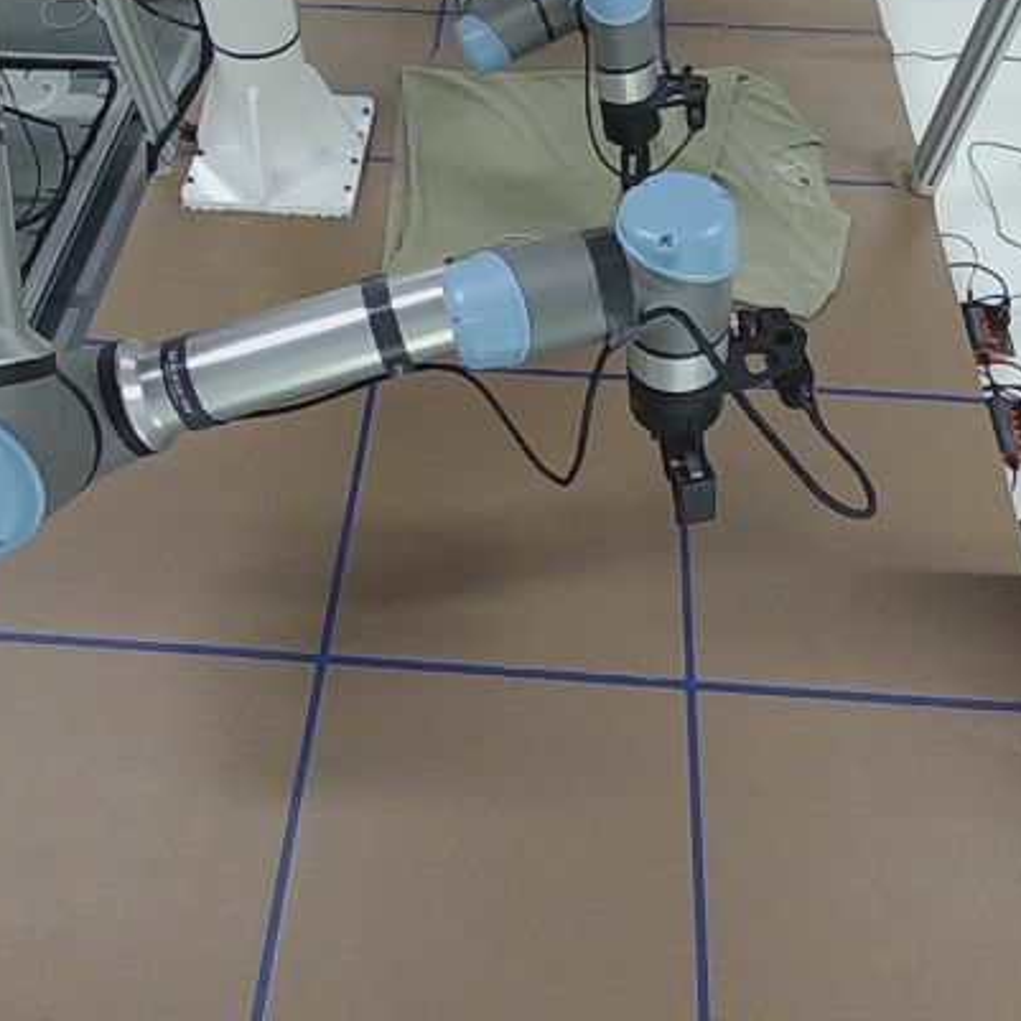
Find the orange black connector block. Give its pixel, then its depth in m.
(986, 319), 1.380 m
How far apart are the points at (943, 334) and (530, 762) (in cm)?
80.5
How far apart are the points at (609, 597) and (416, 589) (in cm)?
22.0
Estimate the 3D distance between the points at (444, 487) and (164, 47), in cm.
77.8
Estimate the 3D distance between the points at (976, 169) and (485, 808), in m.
1.347
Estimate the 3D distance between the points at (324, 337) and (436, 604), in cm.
44.5
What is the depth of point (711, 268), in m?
0.588
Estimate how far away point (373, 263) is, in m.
1.367
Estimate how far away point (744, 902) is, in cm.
89.1
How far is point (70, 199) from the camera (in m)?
2.452
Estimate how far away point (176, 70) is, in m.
1.365
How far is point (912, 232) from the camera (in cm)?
139.8
